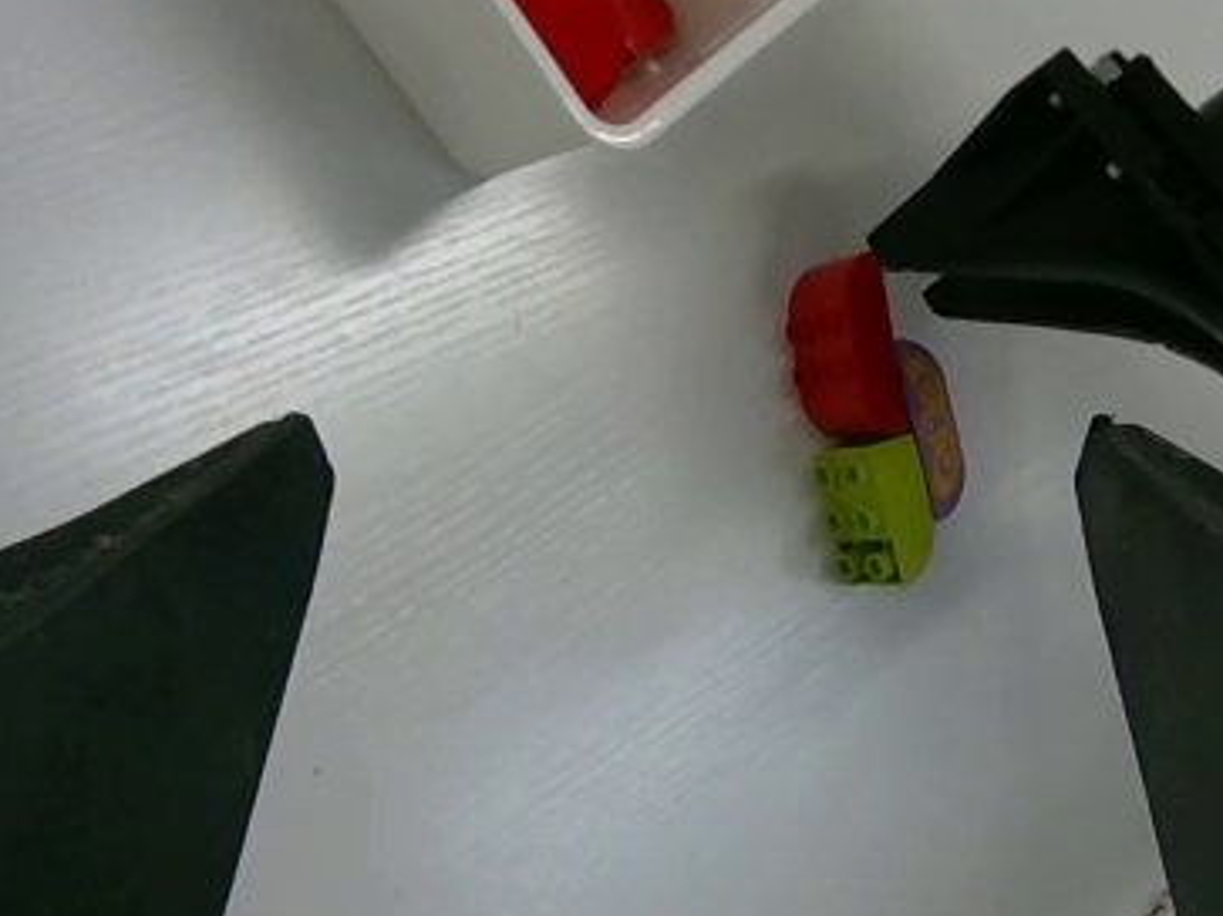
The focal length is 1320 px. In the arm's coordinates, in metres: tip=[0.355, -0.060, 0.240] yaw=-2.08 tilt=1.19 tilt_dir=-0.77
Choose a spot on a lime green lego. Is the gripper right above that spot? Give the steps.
Lime green lego: at (874, 496)
Spot straight below the gripper: (230, 547)
Offset right in the picture ~ 0.196 m
Offset up in the picture ~ 0.020 m
Picture right, in the arm's axes = (cos(yaw), sin(yaw)) = (cos(-2.08), sin(-2.08)) = (-0.487, -0.873)
Picture up, in the arm's axes = (-sin(yaw), cos(yaw)) = (0.873, -0.487)
Move = offset right * picture right + offset up * picture up = 0.196 * (-0.487, -0.873) + 0.020 * (0.873, -0.487) = (-0.078, -0.181) m
Target = tip + move = (0.355, -0.060) + (-0.078, -0.181) = (0.277, -0.241) m
Length of the move = sqrt((-0.078)**2 + (-0.181)**2) = 0.197 m
Lined up (within 0.02 m)? 0.197 >= 0.02, so no
